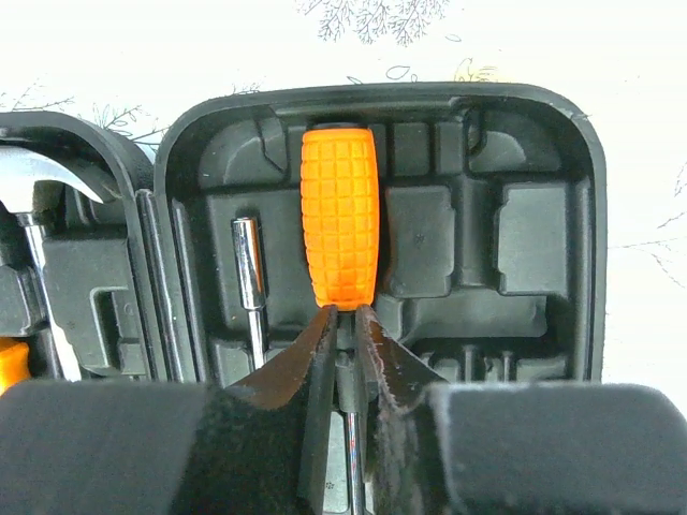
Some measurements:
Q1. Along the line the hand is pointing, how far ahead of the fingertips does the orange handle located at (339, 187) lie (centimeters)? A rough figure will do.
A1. The orange handle located at (339, 187) is 3 cm ahead.

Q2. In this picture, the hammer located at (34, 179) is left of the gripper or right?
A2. Confirmed: left.

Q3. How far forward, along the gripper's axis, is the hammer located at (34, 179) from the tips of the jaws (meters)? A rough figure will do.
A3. About 0.04 m, forward only.

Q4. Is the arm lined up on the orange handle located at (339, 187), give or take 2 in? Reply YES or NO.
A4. YES

